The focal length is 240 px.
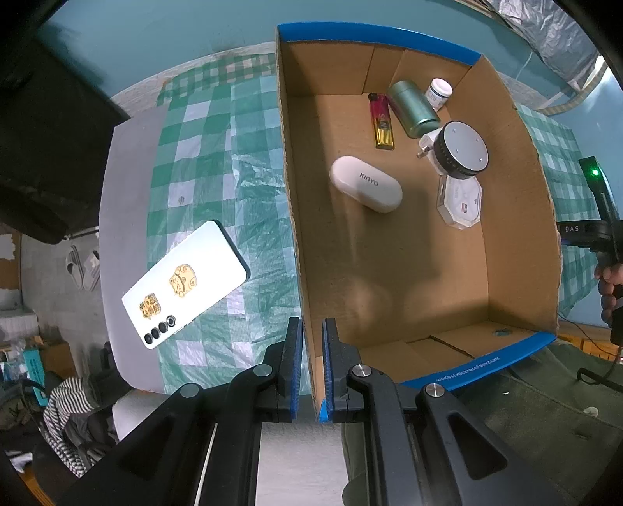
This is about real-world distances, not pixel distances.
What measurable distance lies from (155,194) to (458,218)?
0.341 m

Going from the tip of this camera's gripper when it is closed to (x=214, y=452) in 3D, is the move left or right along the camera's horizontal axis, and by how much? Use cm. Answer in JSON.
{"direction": "left", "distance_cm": 2.4}

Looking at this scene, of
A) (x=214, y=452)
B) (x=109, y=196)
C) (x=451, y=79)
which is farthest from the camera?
(x=109, y=196)

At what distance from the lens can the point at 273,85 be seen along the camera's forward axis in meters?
0.240

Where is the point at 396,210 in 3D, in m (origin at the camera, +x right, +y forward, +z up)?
(0.090, 0.233, 0.053)

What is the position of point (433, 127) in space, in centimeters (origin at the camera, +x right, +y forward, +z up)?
(13.7, 20.9, 14.9)

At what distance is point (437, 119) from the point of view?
19.9 cm

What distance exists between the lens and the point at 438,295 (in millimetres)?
229

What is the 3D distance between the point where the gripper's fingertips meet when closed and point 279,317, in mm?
104

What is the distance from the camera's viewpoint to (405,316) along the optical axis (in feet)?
0.747

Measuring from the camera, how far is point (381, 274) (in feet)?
0.754

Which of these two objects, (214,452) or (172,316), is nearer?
(214,452)

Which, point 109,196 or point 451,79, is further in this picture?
point 109,196

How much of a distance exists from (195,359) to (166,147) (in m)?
0.257

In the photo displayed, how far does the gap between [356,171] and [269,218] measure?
0.096 m

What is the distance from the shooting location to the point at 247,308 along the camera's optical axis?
229 millimetres

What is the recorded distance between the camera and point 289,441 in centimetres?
50.3

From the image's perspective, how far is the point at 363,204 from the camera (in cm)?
22.3

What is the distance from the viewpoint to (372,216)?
0.232 m

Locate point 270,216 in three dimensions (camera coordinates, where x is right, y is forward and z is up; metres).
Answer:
(-0.039, 0.233, 0.045)

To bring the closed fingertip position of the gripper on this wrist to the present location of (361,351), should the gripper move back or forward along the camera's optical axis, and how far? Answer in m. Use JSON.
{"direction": "forward", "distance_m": 0.087}

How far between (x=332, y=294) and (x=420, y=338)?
10.9cm

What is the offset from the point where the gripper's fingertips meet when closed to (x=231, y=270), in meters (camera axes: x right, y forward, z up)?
(-0.077, 0.096, 0.026)

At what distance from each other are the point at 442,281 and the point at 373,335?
0.314 ft

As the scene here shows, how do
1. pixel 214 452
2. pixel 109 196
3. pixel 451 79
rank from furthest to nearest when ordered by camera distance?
1. pixel 109 196
2. pixel 451 79
3. pixel 214 452

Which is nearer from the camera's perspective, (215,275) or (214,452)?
(214,452)

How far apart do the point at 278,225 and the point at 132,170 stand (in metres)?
0.220
